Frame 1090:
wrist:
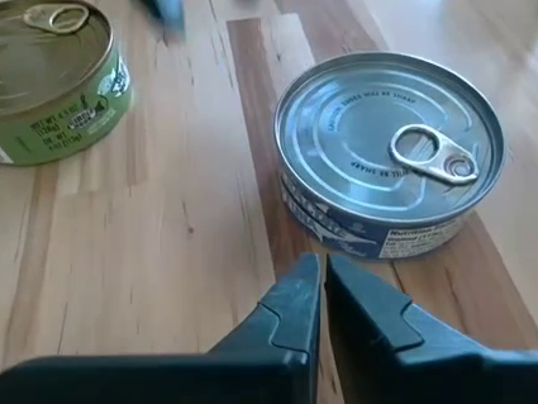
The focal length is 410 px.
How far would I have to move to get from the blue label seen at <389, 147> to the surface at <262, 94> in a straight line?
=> 3.4 inches
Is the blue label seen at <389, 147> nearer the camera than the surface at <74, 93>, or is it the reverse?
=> the blue label seen at <389, 147>
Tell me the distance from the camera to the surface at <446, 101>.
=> 6.2 inches
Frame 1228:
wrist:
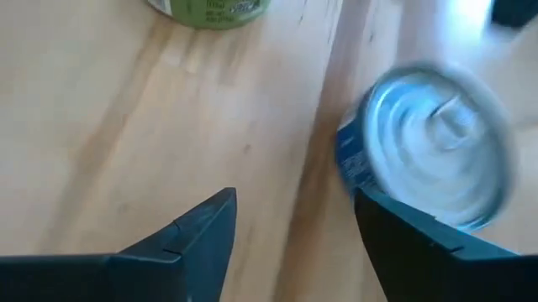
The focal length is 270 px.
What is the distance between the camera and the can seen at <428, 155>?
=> 5.0 inches
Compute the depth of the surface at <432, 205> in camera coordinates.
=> 4.8 inches
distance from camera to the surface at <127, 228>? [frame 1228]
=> 4.5 inches
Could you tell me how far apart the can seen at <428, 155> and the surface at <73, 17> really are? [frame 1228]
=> 7.2 inches
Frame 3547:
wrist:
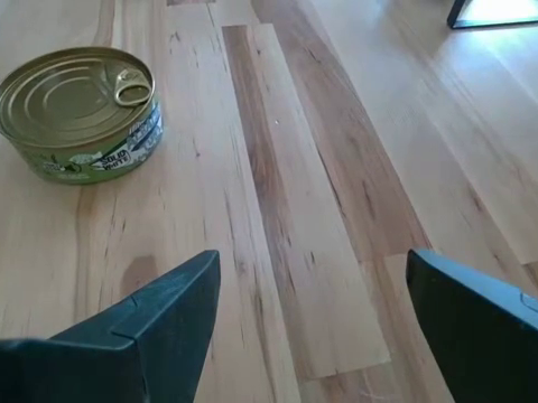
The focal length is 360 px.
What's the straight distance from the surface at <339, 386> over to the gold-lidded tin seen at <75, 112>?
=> 7.6 inches
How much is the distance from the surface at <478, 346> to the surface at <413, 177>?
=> 6.4 inches
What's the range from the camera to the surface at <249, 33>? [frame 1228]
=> 6.1 inches
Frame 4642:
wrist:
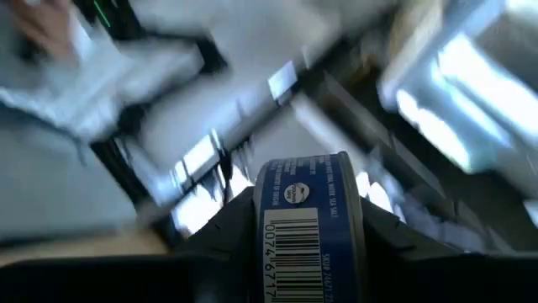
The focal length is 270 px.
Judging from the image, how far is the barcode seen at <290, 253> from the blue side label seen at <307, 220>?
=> 0.4 inches
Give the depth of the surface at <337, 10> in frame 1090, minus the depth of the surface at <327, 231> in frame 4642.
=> 6.9 inches
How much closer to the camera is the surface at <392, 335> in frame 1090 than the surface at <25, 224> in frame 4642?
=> 11.8 inches
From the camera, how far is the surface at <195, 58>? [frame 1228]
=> 5.6 inches
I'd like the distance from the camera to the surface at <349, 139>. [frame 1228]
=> 5.2 inches
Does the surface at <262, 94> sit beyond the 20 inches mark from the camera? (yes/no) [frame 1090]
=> no
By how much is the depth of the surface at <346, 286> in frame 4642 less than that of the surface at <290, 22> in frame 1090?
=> 6.9 inches
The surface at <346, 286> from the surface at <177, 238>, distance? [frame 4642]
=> 25.3 inches
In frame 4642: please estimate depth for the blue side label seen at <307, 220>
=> 3.0 inches
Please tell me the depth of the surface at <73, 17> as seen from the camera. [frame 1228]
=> 5.1 inches
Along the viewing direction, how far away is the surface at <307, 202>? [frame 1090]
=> 5.7 inches
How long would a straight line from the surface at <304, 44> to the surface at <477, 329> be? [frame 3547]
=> 10.8 inches
